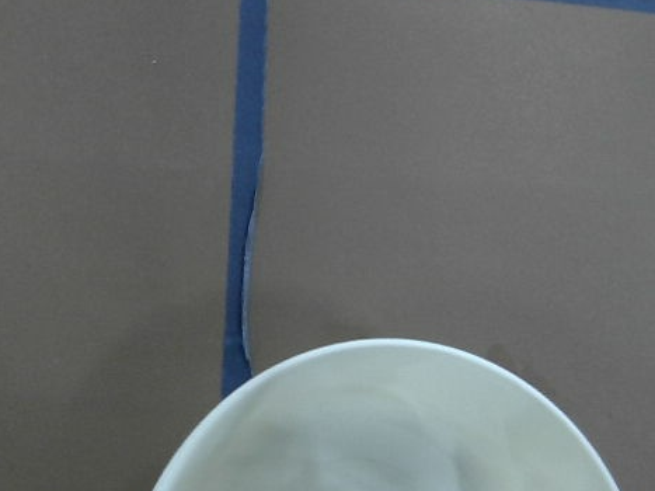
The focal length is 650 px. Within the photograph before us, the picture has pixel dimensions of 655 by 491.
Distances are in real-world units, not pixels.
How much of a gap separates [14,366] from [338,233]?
0.351ft

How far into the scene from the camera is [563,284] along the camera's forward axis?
0.735 ft

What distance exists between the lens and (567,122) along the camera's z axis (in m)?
0.241

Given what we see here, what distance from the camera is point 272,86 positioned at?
0.224 metres

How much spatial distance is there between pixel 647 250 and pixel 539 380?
6.3 cm

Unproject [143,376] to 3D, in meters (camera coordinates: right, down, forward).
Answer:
(-0.055, 0.039, 0.191)

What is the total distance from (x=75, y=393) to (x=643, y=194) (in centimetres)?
20.2

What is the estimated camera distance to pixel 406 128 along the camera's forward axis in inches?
9.00

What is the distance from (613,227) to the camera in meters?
0.233

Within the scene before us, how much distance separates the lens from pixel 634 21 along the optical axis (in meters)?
0.258

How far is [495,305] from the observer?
217 mm

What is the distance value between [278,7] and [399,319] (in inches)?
4.56

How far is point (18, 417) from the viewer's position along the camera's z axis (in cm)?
18.1

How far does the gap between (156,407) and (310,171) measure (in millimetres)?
90

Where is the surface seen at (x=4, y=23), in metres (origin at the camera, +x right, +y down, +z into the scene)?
(-0.106, -0.073, 0.212)

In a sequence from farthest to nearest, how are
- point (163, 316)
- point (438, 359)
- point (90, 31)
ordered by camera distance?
point (90, 31) > point (163, 316) > point (438, 359)

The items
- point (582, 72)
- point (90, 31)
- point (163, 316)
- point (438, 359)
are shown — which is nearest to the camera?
point (438, 359)

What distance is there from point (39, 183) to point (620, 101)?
204mm

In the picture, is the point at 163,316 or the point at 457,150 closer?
the point at 163,316

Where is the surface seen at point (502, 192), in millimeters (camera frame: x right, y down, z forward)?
(60, -18, 229)

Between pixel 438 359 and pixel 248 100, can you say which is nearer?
pixel 438 359

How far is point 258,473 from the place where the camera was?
18.2 centimetres

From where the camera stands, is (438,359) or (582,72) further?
(582,72)
